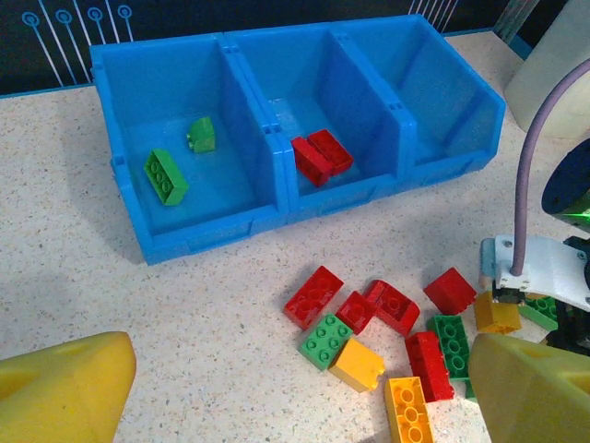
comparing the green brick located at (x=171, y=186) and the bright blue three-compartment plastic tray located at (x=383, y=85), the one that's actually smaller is the green brick.
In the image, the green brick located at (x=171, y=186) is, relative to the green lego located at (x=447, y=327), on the left.
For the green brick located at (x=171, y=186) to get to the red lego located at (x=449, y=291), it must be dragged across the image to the right.
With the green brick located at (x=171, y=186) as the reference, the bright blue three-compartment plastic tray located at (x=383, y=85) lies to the right in the picture.
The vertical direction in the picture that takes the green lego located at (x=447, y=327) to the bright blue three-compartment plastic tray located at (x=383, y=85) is up.
